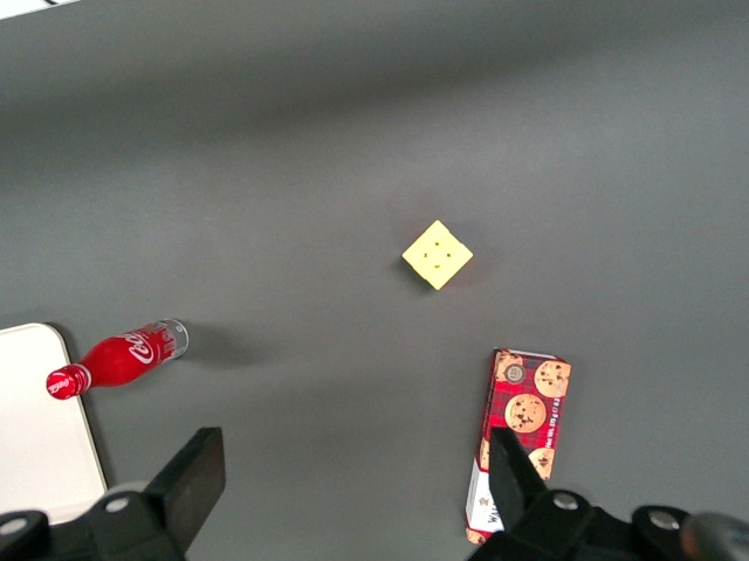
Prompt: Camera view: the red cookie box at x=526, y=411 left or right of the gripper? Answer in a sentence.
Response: To center on the red cookie box at x=526, y=411, the arm must translate right.

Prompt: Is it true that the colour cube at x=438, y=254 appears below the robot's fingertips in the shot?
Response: No.

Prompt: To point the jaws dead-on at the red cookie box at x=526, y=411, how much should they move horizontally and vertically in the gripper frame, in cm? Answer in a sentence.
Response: Aligning the claw with the red cookie box at x=526, y=411 in gripper coordinates takes 17.9 centimetres right and 14.8 centimetres down.

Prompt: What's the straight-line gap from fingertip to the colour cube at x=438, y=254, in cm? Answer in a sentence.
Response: Right now, the colour cube at x=438, y=254 is 36.2 centimetres from the gripper tips.

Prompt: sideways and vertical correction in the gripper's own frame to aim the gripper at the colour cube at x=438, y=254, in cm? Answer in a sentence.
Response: The sideways and vertical offset from the gripper's axis to the colour cube at x=438, y=254 is 7.2 centimetres right and 3.8 centimetres up.

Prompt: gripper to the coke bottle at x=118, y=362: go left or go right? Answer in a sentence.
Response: In this image, the coke bottle at x=118, y=362 sits on the gripper's left.

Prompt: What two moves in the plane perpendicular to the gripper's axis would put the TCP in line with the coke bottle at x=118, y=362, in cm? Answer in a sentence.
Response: To center the coke bottle at x=118, y=362 on the tool axis, the gripper moves 25.5 centimetres left and 6.7 centimetres down.

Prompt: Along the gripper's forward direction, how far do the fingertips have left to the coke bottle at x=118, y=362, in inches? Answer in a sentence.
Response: For the fingertips to be even with the coke bottle at x=118, y=362, the arm must advance 11.3 inches.

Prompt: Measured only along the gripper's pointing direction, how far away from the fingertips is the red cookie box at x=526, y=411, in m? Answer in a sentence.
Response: Measured along the approach axis, the fingertips are short of the red cookie box at x=526, y=411 by 0.358 metres.

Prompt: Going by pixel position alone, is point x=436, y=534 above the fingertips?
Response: No.

